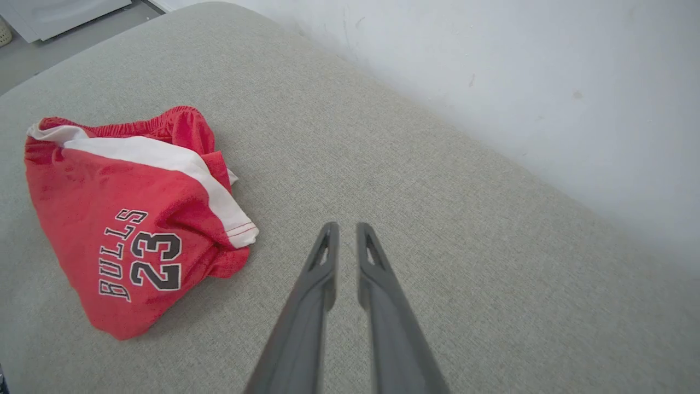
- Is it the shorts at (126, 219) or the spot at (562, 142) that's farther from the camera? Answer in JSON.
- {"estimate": "spot at (562, 142)"}
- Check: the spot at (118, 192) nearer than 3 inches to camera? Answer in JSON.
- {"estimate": false}
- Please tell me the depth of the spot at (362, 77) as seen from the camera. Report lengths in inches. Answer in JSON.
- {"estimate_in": 15.4}
